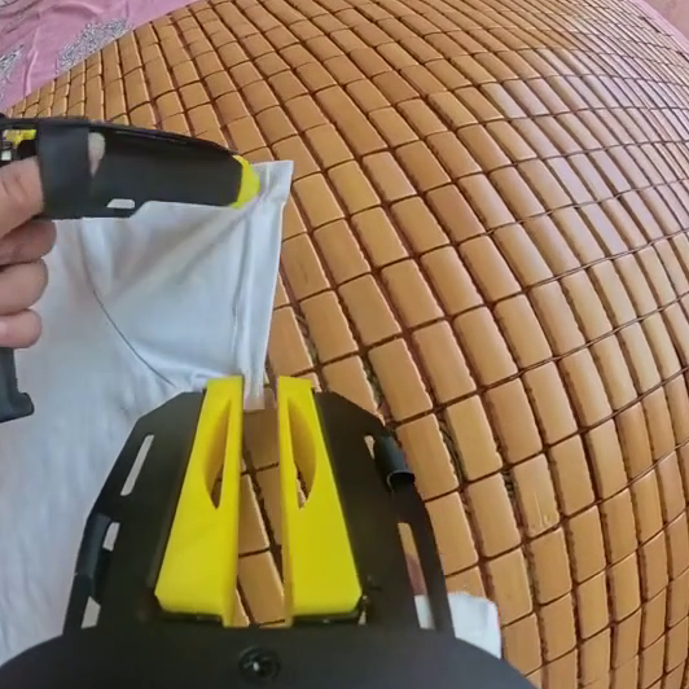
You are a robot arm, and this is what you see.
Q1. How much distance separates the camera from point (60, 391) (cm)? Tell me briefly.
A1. About 17.8 centimeters from the camera.

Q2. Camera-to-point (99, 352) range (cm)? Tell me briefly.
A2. Approximately 18.3 centimeters.

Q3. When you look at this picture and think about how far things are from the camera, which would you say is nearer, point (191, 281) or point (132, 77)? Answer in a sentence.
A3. Pretty sure it's point (191, 281).

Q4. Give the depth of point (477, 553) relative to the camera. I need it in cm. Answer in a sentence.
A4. It's roughly 15.5 centimeters from the lens.

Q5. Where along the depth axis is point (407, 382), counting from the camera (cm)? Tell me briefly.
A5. Maybe 17.8 centimeters.

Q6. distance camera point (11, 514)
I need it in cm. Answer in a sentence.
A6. Point (11, 514) sits about 15.5 centimeters away.

